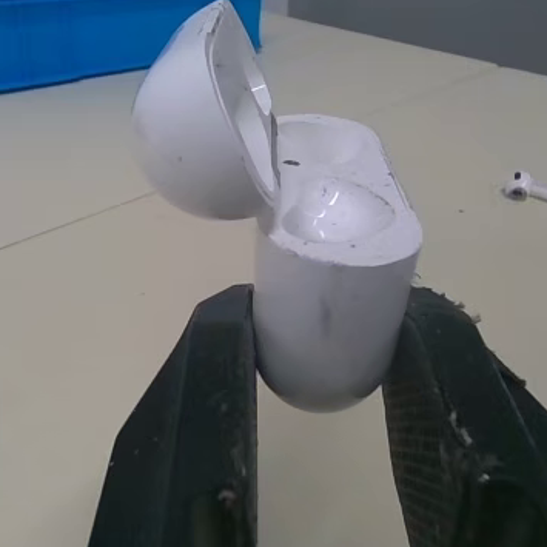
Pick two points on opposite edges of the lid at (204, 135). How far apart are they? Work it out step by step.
Actual size ~ 2.7 cm
Endpoints: (196, 13), (210, 216)
Size in pixels = sqrt((210 - 196)**2 + (216 - 13)**2) = 203 px
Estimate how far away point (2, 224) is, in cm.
29.8
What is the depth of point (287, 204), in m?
0.076
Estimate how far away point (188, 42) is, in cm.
7.2
